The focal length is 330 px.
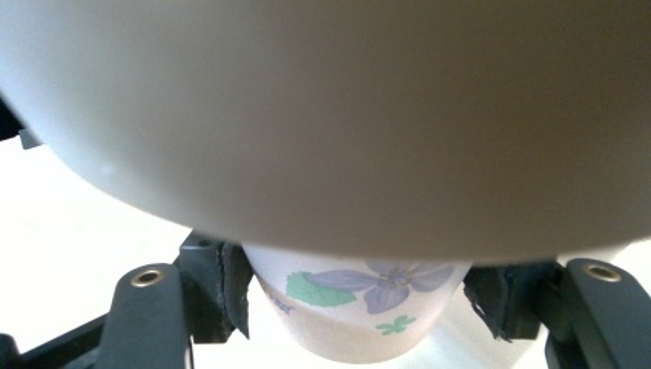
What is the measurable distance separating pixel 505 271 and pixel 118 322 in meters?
0.077

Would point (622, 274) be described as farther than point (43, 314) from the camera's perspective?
No

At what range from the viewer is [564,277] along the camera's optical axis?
66 millimetres

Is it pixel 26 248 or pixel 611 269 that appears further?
pixel 26 248

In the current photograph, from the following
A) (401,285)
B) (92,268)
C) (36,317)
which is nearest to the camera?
(401,285)

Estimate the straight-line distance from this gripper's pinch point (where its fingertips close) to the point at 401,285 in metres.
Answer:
0.052

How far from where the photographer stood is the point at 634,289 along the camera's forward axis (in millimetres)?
60

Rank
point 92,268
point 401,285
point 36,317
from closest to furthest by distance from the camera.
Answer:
point 401,285, point 36,317, point 92,268

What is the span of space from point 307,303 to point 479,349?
158 millimetres

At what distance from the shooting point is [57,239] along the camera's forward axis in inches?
9.56

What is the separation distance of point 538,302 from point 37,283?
0.904ft

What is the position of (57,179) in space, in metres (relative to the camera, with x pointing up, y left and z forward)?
(0.004, 0.238, 0.295)

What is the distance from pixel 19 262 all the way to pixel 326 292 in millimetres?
267

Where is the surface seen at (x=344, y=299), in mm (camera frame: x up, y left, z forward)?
(-22, -4, 65)

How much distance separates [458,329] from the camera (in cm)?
18.7

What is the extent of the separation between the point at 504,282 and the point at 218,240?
0.208 feet

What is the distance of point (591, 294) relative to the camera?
5.9 centimetres

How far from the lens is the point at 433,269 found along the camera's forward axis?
0.061 metres

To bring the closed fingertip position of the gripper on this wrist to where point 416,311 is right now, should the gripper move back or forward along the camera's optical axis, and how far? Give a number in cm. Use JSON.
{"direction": "back", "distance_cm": 4.2}

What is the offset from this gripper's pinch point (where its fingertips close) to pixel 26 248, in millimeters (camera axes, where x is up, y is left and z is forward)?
(-39, 221, 124)

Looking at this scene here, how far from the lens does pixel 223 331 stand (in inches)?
2.84

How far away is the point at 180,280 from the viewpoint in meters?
0.065

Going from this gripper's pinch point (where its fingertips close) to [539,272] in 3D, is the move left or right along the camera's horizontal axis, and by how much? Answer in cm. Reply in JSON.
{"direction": "right", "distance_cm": 3.7}

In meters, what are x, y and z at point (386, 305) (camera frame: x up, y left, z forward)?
(-0.024, -0.012, 0.066)

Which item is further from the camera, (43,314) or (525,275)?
(43,314)

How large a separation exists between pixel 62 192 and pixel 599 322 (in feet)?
1.154

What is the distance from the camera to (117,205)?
0.269 meters
